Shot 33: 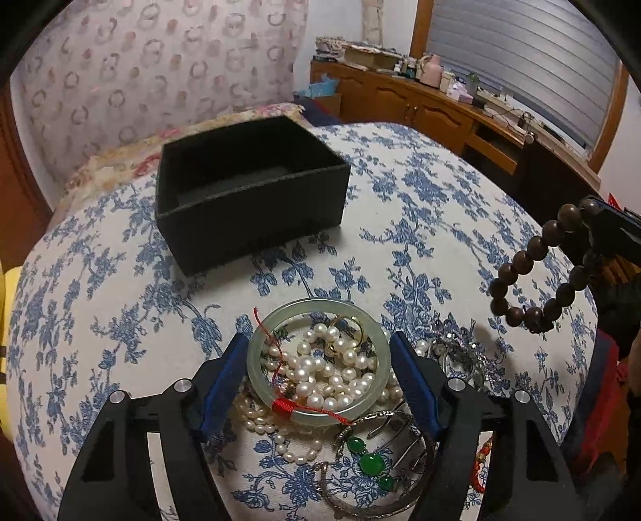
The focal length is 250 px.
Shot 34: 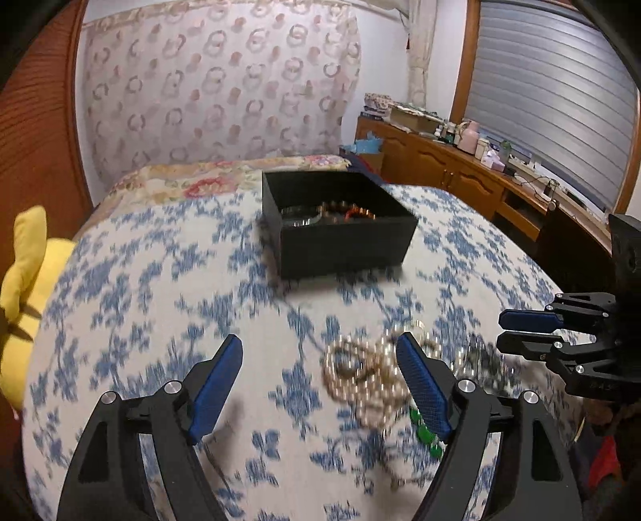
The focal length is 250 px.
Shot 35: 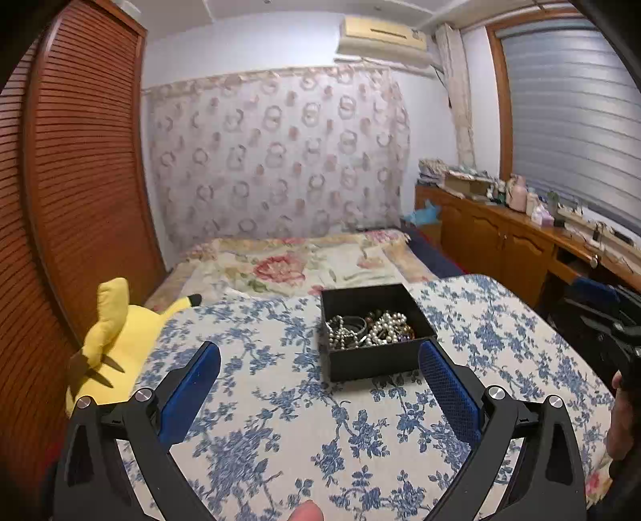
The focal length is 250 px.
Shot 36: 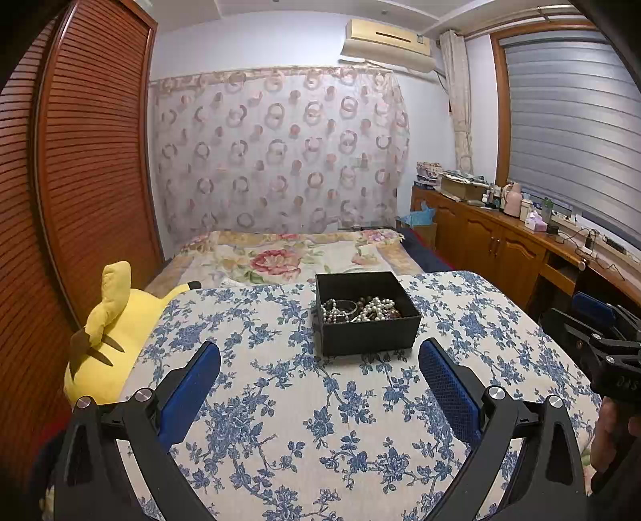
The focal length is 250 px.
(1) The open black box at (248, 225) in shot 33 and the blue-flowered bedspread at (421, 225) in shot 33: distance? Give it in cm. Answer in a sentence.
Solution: They're about 15.0 cm apart.
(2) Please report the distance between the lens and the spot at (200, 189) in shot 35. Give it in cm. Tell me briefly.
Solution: Approximately 186.5 cm.
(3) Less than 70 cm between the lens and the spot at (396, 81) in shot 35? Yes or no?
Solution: no
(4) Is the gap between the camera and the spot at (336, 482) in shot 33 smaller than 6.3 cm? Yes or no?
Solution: no
